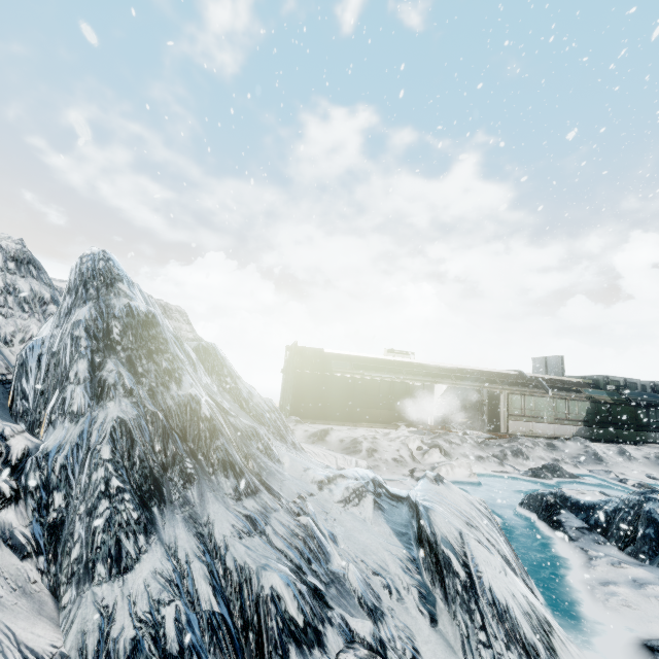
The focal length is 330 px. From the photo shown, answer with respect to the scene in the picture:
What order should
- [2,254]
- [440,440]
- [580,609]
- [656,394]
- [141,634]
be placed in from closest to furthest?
[141,634] < [580,609] < [2,254] < [440,440] < [656,394]

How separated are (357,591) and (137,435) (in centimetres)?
341

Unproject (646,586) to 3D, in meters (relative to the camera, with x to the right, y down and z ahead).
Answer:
(5.39, 4.38, 5.61)

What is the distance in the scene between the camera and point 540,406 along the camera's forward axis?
22594 millimetres

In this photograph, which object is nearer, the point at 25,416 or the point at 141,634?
the point at 141,634

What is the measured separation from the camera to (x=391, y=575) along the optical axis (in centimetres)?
455

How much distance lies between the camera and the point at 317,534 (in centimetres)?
442

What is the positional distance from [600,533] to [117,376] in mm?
10853

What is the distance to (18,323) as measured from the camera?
21.6 feet

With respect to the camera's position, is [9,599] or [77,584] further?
[77,584]

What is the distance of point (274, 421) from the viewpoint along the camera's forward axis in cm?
846

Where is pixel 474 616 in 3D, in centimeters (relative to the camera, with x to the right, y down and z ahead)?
(173, 343, 394)

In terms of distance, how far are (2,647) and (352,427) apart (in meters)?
16.6

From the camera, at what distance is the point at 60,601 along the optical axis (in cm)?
318

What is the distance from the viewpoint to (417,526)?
5117mm

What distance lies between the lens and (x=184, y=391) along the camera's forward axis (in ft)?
17.4

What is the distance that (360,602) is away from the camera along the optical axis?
12.9ft

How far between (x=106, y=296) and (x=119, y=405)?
2600mm

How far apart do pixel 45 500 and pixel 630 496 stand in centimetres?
1155

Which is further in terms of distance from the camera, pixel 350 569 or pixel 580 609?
pixel 580 609

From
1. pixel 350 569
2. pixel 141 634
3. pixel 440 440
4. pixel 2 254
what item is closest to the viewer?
pixel 141 634

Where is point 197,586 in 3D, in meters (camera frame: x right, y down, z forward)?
(-1.34, 2.60, 3.33)

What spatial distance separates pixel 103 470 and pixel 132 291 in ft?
12.8
